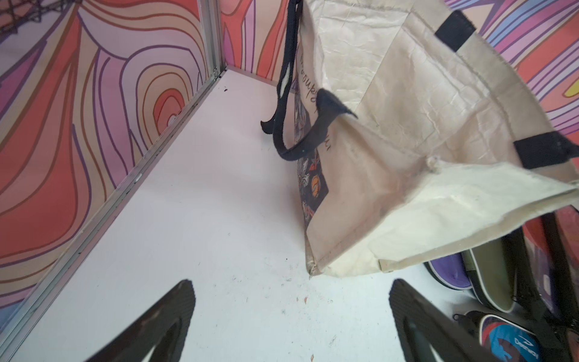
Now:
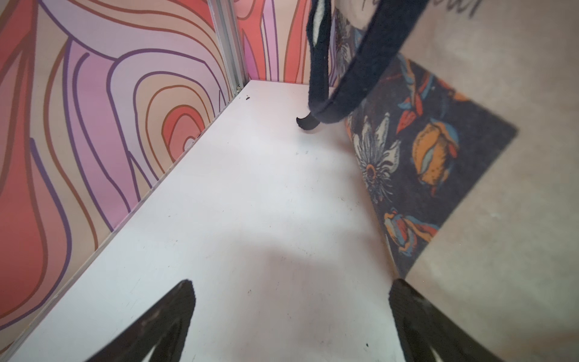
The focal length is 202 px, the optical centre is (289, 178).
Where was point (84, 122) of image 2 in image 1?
[103, 110]
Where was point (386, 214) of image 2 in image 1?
[303, 202]
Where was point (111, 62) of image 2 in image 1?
[123, 62]
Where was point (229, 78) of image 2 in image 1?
[207, 60]
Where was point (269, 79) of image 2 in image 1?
[243, 68]
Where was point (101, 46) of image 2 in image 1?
[118, 50]
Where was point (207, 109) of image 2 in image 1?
[187, 90]
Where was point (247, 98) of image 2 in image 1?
[225, 89]
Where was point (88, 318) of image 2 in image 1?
[127, 243]
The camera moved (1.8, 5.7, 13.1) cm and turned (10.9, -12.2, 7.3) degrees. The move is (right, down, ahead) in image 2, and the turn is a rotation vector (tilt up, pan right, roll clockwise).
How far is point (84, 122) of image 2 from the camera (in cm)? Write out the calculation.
In image 1: (103, 110)
Lens distortion: small
Corrected for the turn = (103, 110) rotated by (-10.9, 12.2, -7.3) degrees = (171, 175)
Disparity in x = 171 - 84 = 87 px
Pixels from centre = 171 - 289 = -118 px
Depth = (focal length × move right - pixels from centre × move ahead) / disparity = (202 × 1.8 - (-118) × 13.1) / 87 = (363.6 - (-1545.8)) / 87 = 1909.4 / 87 = 21.9 cm
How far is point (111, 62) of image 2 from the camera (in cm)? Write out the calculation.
In image 1: (123, 62)
Lens distortion: small, but non-square pixels can throw off triangulation
Depth by eye ≈ 23.4 cm
